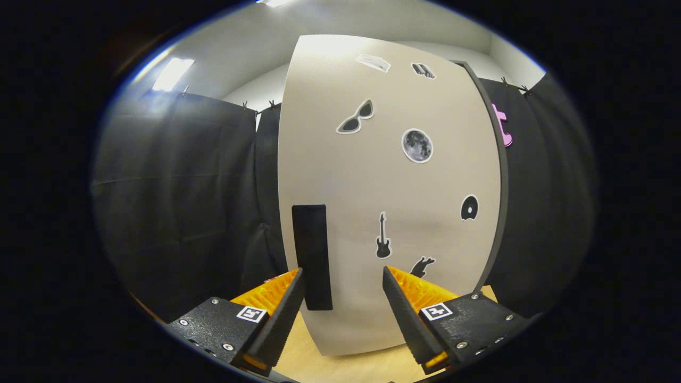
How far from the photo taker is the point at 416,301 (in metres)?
0.087

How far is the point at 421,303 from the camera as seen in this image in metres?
0.084

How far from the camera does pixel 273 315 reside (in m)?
0.072

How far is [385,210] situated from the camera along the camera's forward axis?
0.170m

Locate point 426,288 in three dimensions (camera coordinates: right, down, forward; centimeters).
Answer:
(5.7, 7.3, 9.8)

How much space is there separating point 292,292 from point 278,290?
0.011m

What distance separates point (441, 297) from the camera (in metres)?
0.082

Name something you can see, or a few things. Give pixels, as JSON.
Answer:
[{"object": "light wooden floor", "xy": [340, 361]}, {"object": "bright lamp", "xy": [173, 74]}, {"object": "shoe cabinet door", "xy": [372, 180]}, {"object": "dark upright handle", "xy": [311, 256]}]

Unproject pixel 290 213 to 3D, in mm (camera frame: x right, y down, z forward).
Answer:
(-52, 17, 161)

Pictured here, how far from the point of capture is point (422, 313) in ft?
0.222

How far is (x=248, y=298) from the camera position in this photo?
8.5cm

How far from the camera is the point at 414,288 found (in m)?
0.104
